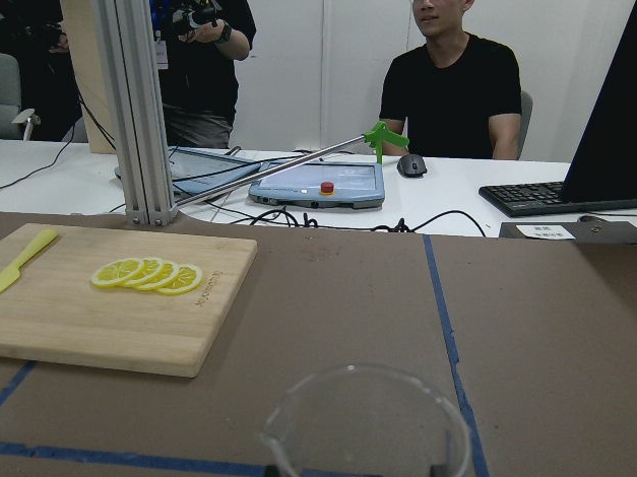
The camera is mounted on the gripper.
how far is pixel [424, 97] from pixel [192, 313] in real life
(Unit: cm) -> 132.8 cm.
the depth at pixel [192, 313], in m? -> 0.482 m.
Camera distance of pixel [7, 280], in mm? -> 523 mm.
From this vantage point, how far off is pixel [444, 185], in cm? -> 114.5 cm.
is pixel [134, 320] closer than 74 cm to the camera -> Yep.
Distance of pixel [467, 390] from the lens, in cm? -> 42.1 cm.
